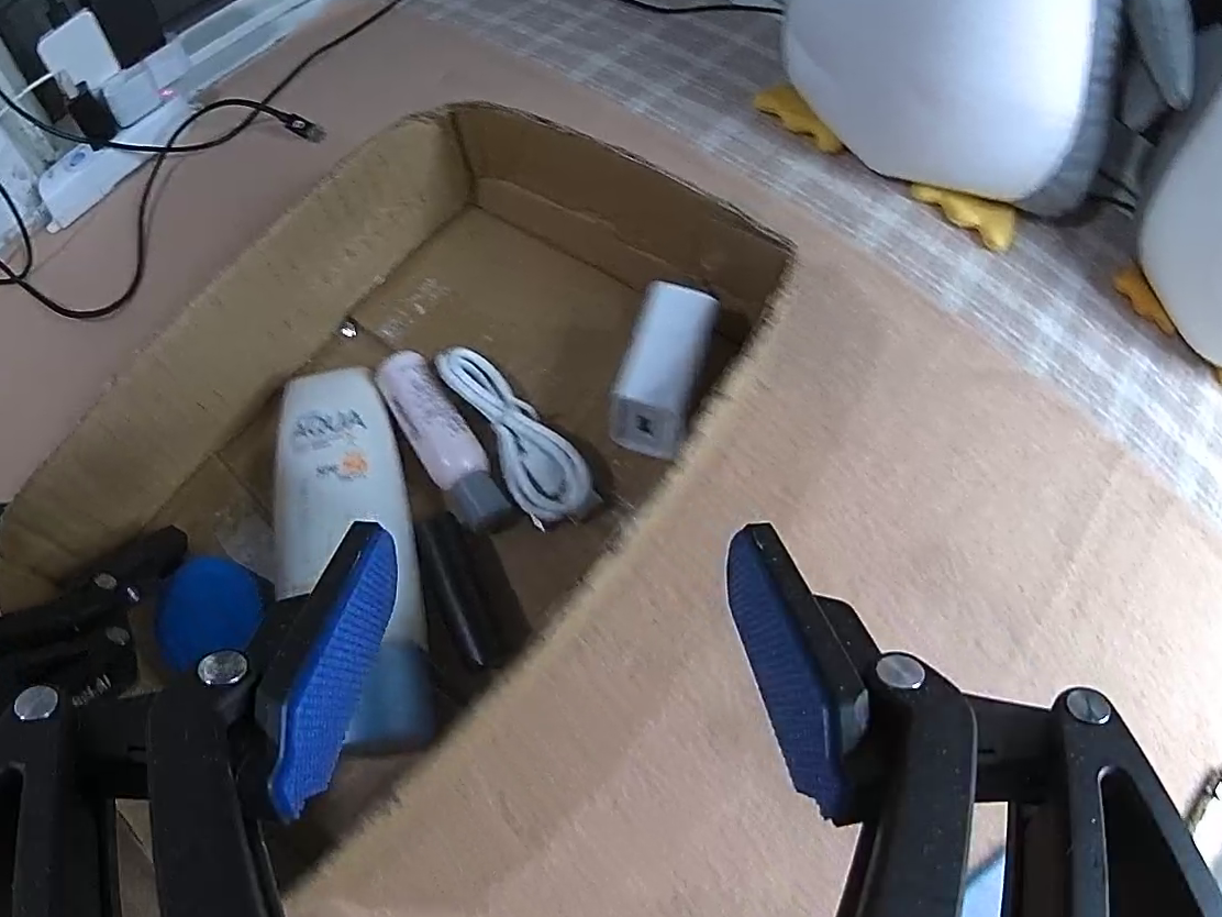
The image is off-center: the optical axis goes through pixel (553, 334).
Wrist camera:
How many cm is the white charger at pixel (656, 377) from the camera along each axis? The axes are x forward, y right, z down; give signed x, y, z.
20.7, 3.0, 0.5

